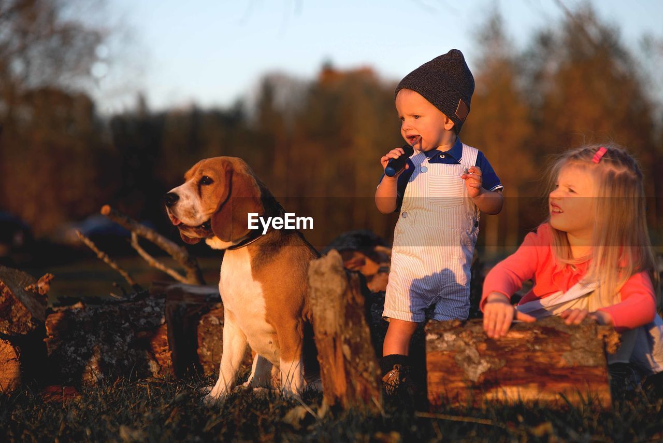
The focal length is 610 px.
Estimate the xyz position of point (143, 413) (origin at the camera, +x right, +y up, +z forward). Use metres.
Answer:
(-1.03, -1.05, 3.31)

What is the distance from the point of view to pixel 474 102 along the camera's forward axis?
97.1 feet

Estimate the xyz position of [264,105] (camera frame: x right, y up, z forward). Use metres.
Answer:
(-4.25, 7.36, 38.47)

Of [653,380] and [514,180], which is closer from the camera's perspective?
[653,380]

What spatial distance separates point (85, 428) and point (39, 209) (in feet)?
91.0

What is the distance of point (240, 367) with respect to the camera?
4.36 meters

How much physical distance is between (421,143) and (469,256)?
83 cm

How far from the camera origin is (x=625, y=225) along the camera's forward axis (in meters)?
3.42

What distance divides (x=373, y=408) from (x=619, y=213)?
1767mm

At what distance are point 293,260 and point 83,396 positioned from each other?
1648 millimetres

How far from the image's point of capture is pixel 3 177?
2712cm

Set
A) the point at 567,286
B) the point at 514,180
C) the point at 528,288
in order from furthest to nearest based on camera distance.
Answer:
the point at 514,180 > the point at 528,288 > the point at 567,286

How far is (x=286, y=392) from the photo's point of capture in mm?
3689

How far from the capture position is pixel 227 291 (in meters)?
4.02

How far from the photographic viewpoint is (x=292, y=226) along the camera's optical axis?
4.30 m

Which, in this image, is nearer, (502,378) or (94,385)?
(502,378)

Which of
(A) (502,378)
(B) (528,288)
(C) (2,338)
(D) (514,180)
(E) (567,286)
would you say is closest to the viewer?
(A) (502,378)

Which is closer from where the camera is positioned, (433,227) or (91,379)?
(433,227)

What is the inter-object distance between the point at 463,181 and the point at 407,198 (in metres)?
0.39

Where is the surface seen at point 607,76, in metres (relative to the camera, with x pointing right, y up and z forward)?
(13.96, 7.31, 30.70)

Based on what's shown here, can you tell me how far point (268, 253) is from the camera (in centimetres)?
403

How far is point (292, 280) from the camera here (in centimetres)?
396

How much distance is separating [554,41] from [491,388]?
35.5 meters
